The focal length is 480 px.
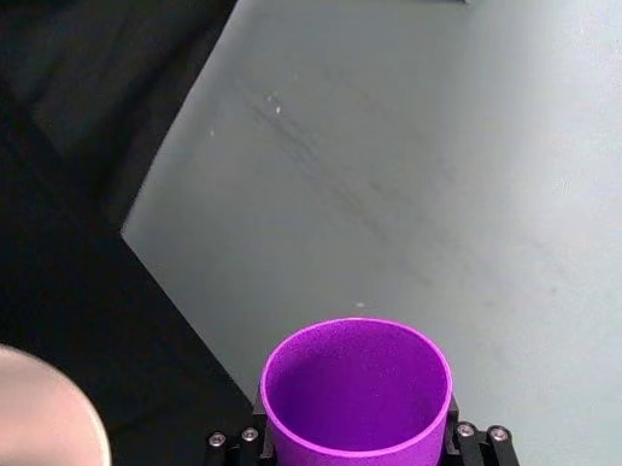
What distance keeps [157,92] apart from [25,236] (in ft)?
1.34

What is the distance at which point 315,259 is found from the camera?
2.555ft

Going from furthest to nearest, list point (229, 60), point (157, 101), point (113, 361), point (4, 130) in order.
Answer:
1. point (229, 60)
2. point (157, 101)
3. point (4, 130)
4. point (113, 361)

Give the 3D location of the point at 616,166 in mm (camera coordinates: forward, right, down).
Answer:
(586, 386, -84)

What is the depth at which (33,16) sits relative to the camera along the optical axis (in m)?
0.73

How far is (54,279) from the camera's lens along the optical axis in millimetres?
447

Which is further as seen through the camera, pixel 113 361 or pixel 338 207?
pixel 338 207

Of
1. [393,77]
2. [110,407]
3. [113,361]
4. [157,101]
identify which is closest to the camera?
[110,407]

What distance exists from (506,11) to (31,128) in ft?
2.18

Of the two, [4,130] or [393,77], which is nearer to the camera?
[4,130]

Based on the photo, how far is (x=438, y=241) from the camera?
0.69 m

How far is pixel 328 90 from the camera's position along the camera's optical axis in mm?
765

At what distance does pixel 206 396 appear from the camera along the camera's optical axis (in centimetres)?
44.3

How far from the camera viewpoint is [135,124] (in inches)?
31.86

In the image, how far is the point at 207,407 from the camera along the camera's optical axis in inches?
17.07

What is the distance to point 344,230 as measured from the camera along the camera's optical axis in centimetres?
75.4

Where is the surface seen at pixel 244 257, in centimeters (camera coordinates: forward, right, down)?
(84.4, -11.8, 4.2)

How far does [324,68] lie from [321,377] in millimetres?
685

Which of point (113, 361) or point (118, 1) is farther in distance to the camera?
point (118, 1)

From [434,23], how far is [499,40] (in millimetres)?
99

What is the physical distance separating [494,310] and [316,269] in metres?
0.28

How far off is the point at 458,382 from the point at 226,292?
424 millimetres

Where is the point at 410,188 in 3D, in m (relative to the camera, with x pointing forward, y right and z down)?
(0.705, 0.149, -0.067)
